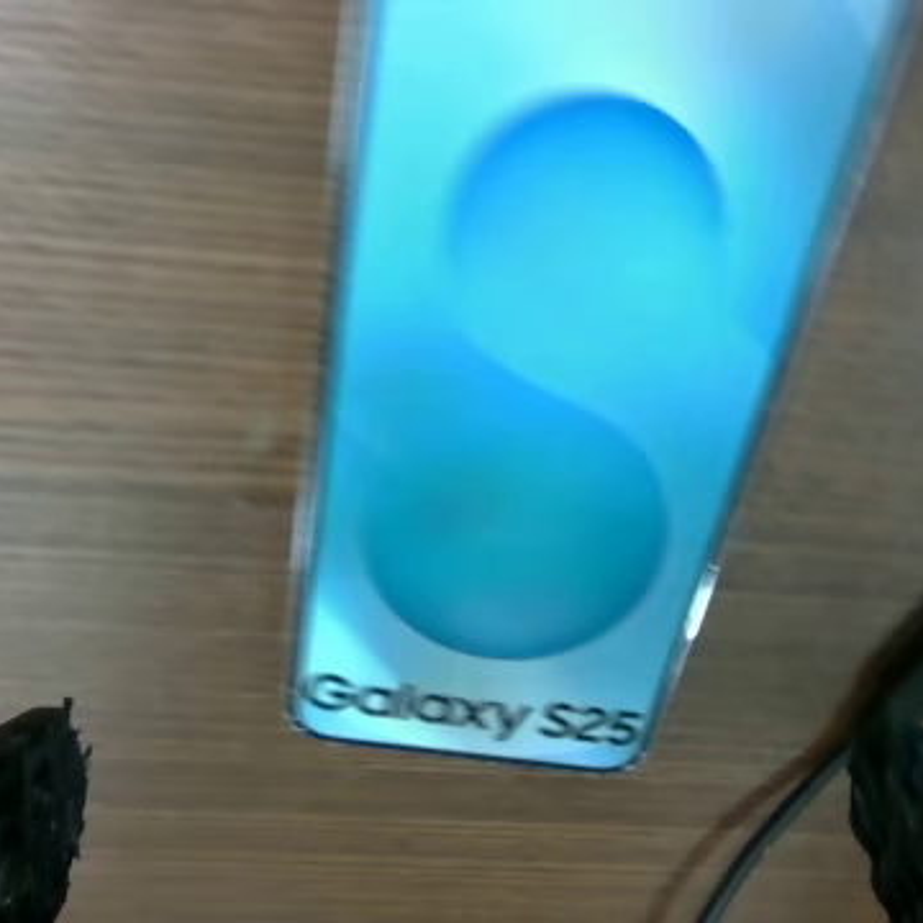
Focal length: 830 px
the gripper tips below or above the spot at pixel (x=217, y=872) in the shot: above
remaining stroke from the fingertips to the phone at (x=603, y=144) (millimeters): 49
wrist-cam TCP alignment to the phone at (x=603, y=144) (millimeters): right 17 / up 62
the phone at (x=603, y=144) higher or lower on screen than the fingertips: higher
